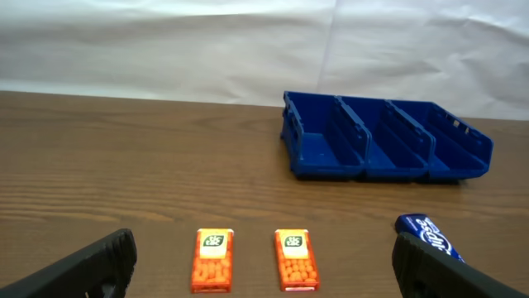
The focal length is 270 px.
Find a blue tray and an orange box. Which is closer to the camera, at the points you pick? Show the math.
Blue tray: pixel (353, 136), depth ≈ 40.5 cm
Orange box: pixel (212, 263), depth ≈ 25.6 cm
Comparison: 25.6 < 40.5
Answer: orange box
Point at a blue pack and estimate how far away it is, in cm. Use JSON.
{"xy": [414, 223], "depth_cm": 31.1}
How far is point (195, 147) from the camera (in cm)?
44.8
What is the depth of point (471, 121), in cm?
66.4
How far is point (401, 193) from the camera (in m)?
0.396
